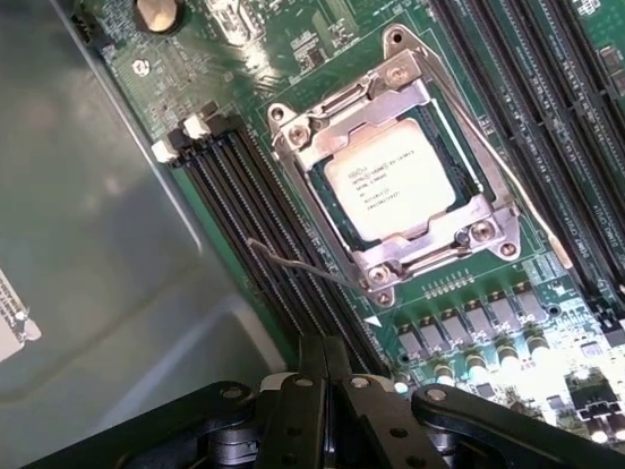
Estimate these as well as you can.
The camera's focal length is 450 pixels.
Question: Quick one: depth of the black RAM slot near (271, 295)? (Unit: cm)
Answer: 21.6 centimetres.

